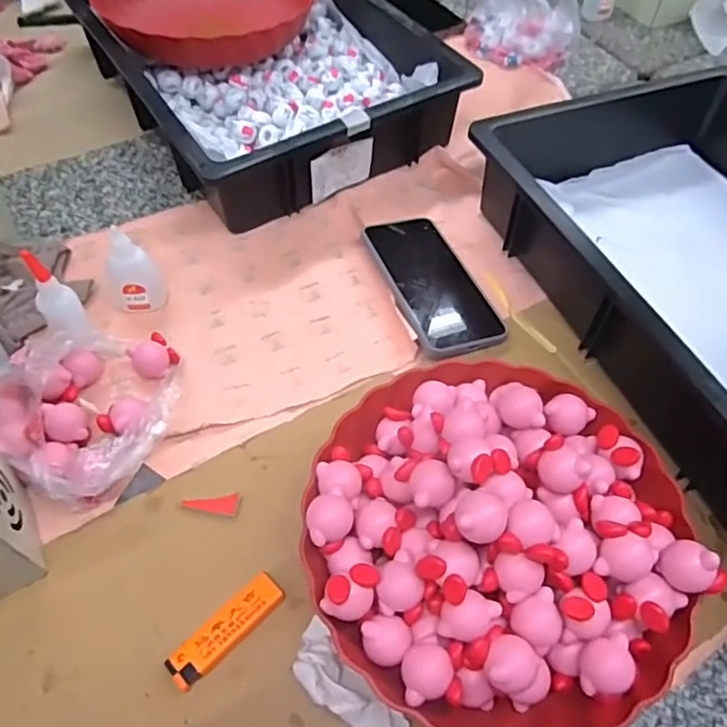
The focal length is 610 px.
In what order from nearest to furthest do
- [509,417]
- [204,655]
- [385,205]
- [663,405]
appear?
1. [204,655]
2. [509,417]
3. [663,405]
4. [385,205]

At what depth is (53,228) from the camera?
632mm

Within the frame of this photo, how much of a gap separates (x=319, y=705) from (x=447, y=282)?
0.357 m

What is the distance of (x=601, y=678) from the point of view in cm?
34.3

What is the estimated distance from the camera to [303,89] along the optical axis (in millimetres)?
699

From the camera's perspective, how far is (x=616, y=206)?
624mm

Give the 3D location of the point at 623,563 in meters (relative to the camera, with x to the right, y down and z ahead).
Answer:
(0.152, 0.117, 0.357)

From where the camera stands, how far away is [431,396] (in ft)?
1.455

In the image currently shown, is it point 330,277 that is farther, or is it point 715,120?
point 715,120

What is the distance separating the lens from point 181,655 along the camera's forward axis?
37.9 cm

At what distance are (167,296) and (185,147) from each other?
0.137 metres

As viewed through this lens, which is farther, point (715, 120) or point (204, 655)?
point (715, 120)

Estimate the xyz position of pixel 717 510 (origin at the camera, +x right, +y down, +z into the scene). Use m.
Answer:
(0.257, 0.107, 0.444)

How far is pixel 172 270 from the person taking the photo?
1.931 ft

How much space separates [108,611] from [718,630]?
405mm

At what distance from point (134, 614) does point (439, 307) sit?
0.336 m

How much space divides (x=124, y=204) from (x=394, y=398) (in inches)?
15.70

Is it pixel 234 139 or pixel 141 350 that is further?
pixel 234 139

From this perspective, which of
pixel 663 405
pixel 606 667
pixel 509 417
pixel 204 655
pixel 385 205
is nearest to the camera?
pixel 606 667

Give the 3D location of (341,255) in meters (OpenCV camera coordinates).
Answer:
(-0.021, -0.106, 0.599)

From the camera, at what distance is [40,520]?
0.447 metres

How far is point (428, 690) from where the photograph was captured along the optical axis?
0.341 metres

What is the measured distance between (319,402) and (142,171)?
0.376 metres
